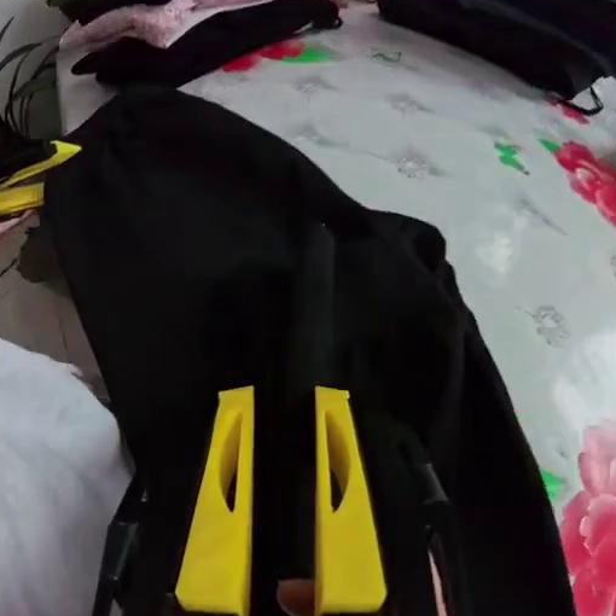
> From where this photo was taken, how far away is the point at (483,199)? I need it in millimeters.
approx. 325 mm
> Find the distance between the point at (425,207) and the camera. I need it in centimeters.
approx. 31.9 cm
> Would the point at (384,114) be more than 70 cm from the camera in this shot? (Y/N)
N
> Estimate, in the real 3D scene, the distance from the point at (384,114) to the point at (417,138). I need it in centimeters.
approx. 5.7 cm
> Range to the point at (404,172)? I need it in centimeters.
approx. 34.3 cm
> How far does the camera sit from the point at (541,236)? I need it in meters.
approx. 0.305 m
